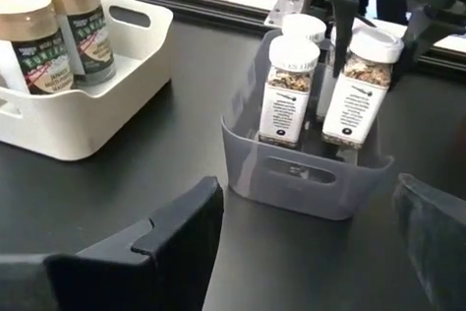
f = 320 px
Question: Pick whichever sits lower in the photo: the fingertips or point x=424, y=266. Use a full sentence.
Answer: Point x=424, y=266 is lower in the photo.

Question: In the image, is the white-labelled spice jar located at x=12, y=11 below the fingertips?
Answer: No.

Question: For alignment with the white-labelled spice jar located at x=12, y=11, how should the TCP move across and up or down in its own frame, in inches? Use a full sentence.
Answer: The sideways and vertical offset from the gripper's axis to the white-labelled spice jar located at x=12, y=11 is 8.9 in to the left and 2.5 in up.

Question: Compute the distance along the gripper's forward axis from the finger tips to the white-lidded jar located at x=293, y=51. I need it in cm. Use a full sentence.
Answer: The along-axis distance from the fingertips to the white-lidded jar located at x=293, y=51 works out to 19.7 cm.

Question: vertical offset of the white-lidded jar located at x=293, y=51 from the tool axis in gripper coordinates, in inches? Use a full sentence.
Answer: The gripper's vertical error to the white-lidded jar located at x=293, y=51, expressed in its own frame, is 1.2 in up.

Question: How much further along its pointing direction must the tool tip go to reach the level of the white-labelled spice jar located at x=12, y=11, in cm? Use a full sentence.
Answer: The gripper's remaining advance to be level with the white-labelled spice jar located at x=12, y=11 is 17.7 cm.

